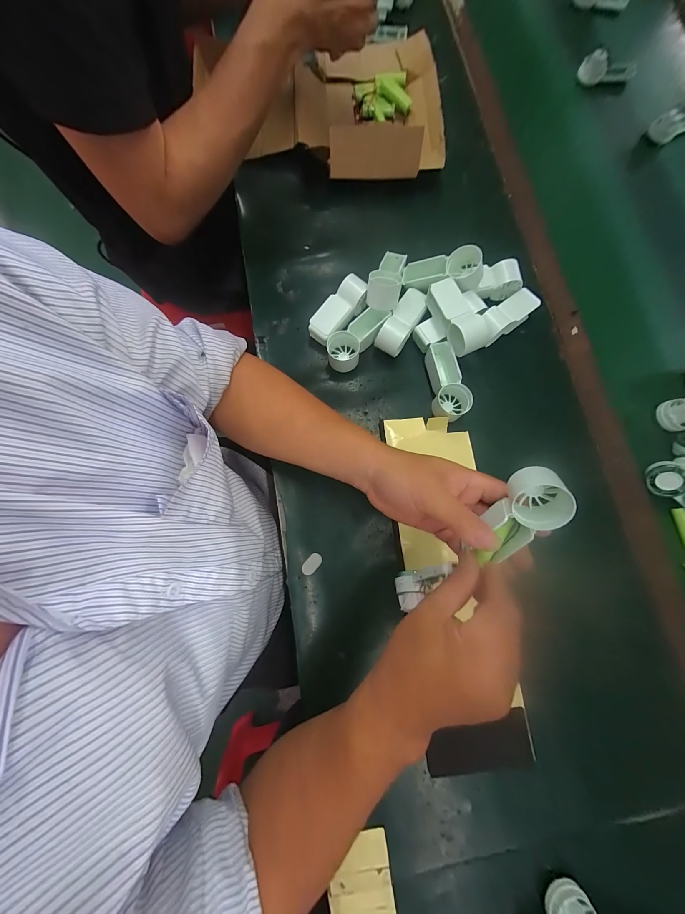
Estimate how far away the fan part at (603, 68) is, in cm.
52.1
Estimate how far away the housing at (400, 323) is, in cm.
39.6
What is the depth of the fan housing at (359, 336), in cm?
38.7
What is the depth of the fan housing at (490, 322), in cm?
38.8
